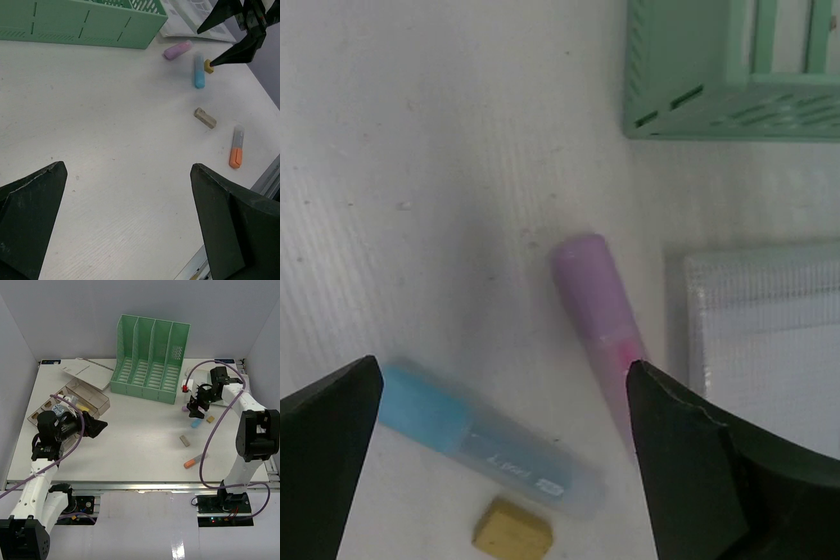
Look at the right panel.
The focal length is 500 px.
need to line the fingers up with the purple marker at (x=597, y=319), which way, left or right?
right

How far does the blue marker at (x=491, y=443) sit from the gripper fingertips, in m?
~0.078 metres

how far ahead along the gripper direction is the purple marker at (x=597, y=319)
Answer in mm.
~52 millimetres

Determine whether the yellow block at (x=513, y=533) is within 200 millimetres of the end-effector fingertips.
yes

